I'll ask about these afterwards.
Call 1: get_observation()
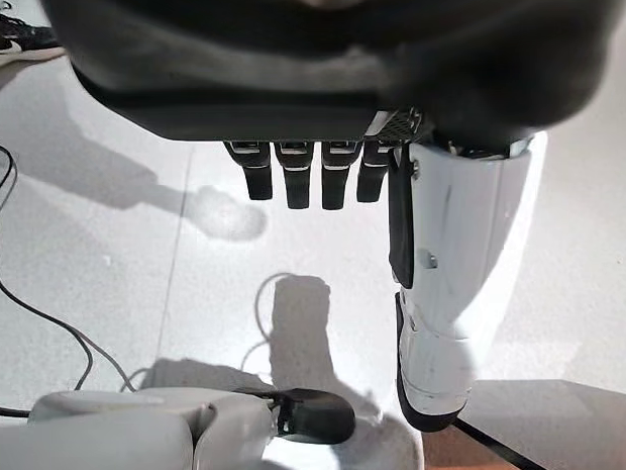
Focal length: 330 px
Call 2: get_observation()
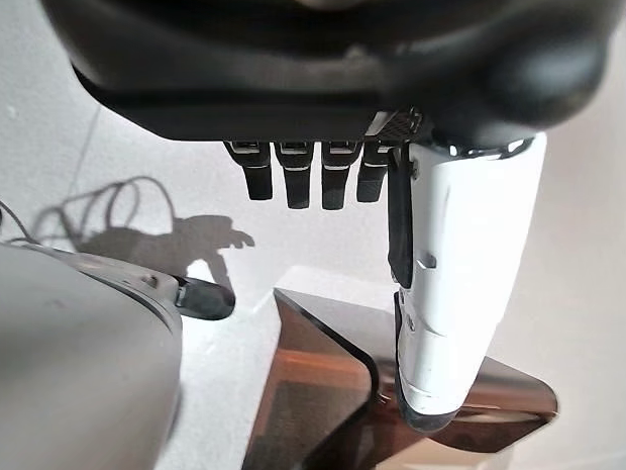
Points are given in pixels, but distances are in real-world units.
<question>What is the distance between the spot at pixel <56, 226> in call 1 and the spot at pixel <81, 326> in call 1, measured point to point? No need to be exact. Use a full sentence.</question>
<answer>The vector from the spot at pixel <56, 226> in call 1 to the spot at pixel <81, 326> in call 1 has a length of 19 cm.</answer>
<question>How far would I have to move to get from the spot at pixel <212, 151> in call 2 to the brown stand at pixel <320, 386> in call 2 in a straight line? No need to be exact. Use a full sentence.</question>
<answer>The Euclidean distance from the spot at pixel <212, 151> in call 2 to the brown stand at pixel <320, 386> in call 2 measures 49 cm.</answer>
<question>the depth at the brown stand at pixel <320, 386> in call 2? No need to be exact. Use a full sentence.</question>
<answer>The brown stand at pixel <320, 386> in call 2 is at a depth of 63 cm.</answer>
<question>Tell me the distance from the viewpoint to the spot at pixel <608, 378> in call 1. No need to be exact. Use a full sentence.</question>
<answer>The photo places the spot at pixel <608, 378> in call 1 at a depth of 51 cm.</answer>
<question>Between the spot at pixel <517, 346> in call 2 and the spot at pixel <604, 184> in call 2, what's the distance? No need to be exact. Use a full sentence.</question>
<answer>The 3D distance between the spot at pixel <517, 346> in call 2 and the spot at pixel <604, 184> in call 2 comes to 61 cm.</answer>
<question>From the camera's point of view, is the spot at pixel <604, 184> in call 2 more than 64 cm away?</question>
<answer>yes</answer>
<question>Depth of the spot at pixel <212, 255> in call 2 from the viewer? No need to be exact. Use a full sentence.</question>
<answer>Along the camera's viewing axis, the spot at pixel <212, 255> in call 2 is 59 cm out.</answer>
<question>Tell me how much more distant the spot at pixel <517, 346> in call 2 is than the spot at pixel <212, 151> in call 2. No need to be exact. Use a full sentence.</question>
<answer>How much farther the spot at pixel <517, 346> in call 2 is than the spot at pixel <212, 151> in call 2 from the camera: 24 cm.</answer>
